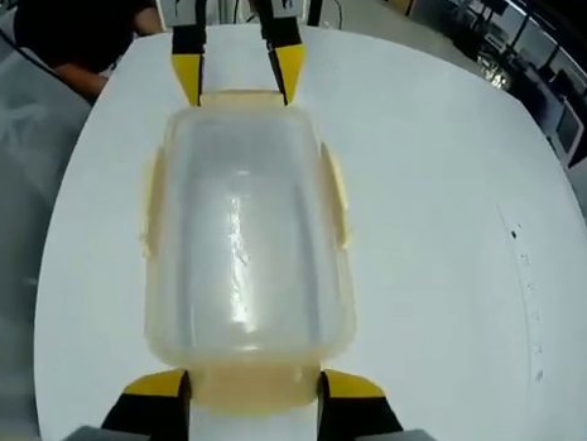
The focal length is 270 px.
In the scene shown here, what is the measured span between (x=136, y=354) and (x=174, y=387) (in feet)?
0.39

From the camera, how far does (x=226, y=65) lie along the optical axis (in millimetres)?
343

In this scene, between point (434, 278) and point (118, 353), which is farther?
point (434, 278)

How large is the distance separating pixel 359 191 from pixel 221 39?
37.4cm

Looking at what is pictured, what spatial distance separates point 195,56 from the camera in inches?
6.15

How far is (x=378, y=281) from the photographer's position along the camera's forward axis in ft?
0.73

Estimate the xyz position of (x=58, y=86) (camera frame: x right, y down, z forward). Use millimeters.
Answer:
(-316, -206, 229)

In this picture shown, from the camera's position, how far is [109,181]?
0.737ft

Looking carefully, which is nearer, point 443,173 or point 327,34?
point 443,173

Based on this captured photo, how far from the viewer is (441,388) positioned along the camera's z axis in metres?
0.19

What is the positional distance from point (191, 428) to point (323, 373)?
5.11 inches

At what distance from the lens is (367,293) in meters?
0.22

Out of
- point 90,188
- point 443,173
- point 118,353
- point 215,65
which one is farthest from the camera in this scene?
point 215,65

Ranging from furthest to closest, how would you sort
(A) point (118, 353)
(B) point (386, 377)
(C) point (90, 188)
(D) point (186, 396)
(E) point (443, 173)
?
(E) point (443, 173) → (C) point (90, 188) → (B) point (386, 377) → (A) point (118, 353) → (D) point (186, 396)

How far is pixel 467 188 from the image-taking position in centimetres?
30.7

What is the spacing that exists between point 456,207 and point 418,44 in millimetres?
3151

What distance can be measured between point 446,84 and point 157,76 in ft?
1.84

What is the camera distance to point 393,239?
0.25m

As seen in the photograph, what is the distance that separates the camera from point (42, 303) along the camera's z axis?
15.4 centimetres

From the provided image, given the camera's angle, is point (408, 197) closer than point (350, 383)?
No

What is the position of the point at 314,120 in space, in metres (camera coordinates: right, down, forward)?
(0.029, -0.120, 0.304)

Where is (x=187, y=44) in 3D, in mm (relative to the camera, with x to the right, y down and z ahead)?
(-69, -130, 151)

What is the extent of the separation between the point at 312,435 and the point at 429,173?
0.30 metres
